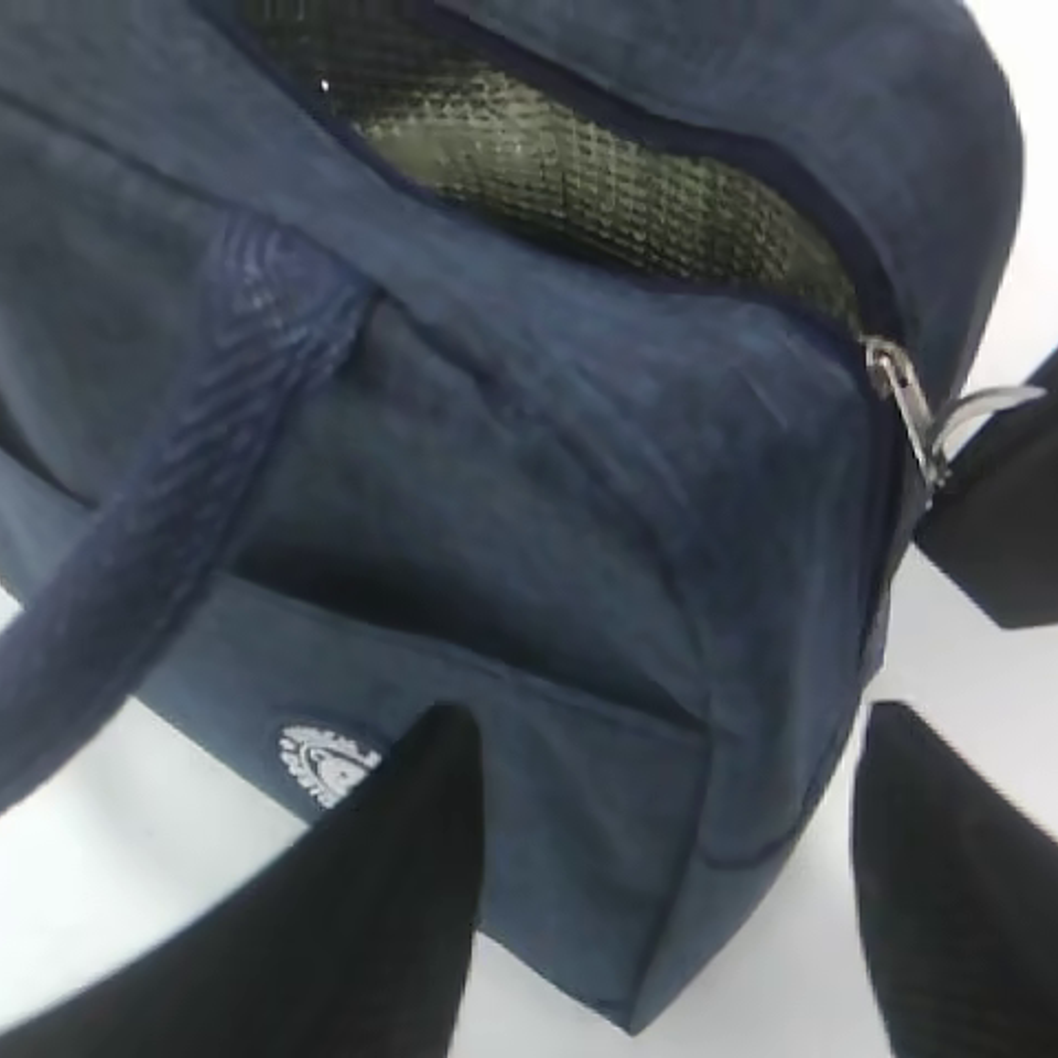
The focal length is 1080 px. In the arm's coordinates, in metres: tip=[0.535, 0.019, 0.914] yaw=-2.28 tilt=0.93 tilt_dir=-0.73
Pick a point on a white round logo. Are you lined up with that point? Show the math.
White round logo: at (327, 765)
Going straight down, the gripper lands at: (649, 918)
Offset right in the picture ≈ -0.060 m
Offset up in the picture ≈ 0.027 m
Picture right, in the arm's axes = (cos(yaw), sin(yaw)) = (cos(-2.28), sin(-2.28)) = (-0.651, -0.759)
Picture up, in the arm's axes = (-sin(yaw), cos(yaw)) = (0.759, -0.651)
Move = offset right · picture right + offset up · picture up = -0.060 · (-0.651, -0.759) + 0.027 · (0.759, -0.651) = (0.060, 0.028) m
Goal = tip + move = (0.535, 0.019) + (0.060, 0.028) = (0.595, 0.047) m
Distance to move = √(0.060² + 0.028²) = 0.066 m
Lined up (within 0.02 m)? 0.066 ≥ 0.02, so no
